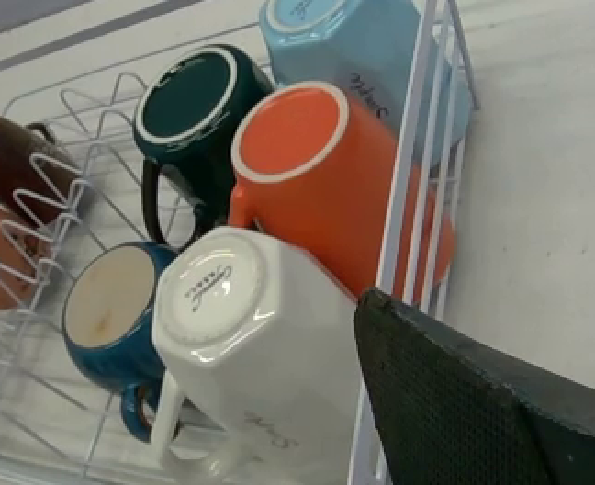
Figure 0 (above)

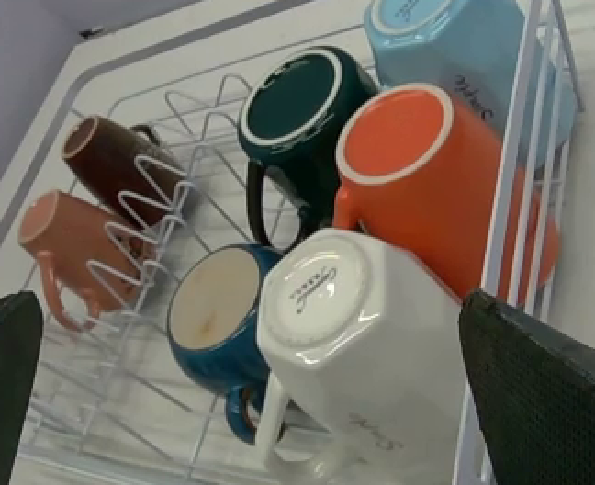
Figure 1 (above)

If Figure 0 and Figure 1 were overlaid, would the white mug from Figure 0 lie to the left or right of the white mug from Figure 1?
left

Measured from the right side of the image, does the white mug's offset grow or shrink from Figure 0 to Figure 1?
shrink

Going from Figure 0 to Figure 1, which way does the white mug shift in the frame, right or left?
right

